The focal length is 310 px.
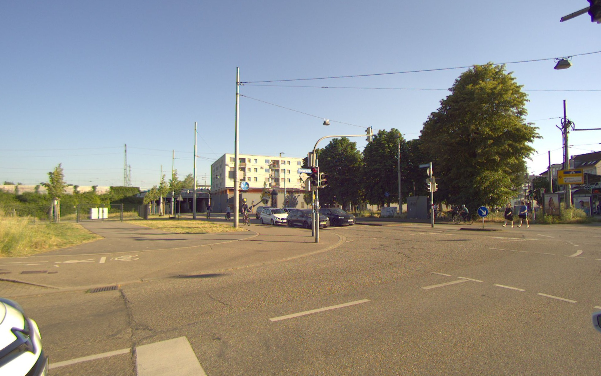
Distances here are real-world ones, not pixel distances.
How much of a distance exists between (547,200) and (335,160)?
1244 inches

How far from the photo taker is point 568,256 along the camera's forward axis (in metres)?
7.99

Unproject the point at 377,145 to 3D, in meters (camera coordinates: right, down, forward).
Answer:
(12.20, -6.52, 49.42)

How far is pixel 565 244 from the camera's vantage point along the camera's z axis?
33.1ft

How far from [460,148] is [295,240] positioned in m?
27.0

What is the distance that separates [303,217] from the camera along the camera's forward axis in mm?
23282

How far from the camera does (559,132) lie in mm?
27795

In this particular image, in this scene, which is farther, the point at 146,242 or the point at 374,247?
the point at 146,242

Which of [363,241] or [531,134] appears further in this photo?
[531,134]

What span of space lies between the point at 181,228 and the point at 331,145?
40.8m

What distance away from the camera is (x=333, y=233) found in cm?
1638

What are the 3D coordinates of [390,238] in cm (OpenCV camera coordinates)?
(389, 209, 1334)

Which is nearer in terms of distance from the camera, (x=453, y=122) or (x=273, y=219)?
(x=273, y=219)

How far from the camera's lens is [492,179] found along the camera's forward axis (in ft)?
103

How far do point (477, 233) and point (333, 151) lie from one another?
1641 inches

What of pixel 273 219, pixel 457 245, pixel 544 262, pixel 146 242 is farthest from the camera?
pixel 273 219

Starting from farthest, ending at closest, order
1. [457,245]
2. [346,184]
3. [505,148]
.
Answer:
[346,184] → [505,148] → [457,245]

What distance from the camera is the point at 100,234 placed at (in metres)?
15.7

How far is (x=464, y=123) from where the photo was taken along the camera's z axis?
98.9ft

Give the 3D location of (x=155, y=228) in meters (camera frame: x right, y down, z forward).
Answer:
(-8.64, 2.34, 18.75)

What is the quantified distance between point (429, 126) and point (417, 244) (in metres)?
25.4

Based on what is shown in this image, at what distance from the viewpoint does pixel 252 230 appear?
17.2 meters

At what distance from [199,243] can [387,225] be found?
13.0 m
